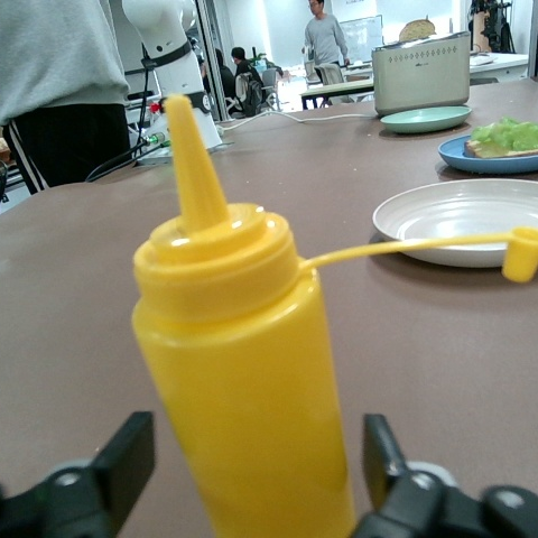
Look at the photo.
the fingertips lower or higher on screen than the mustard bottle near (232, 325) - lower
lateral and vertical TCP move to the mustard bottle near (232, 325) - left 2 millimetres; up 56 millimetres
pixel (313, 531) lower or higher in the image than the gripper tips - lower
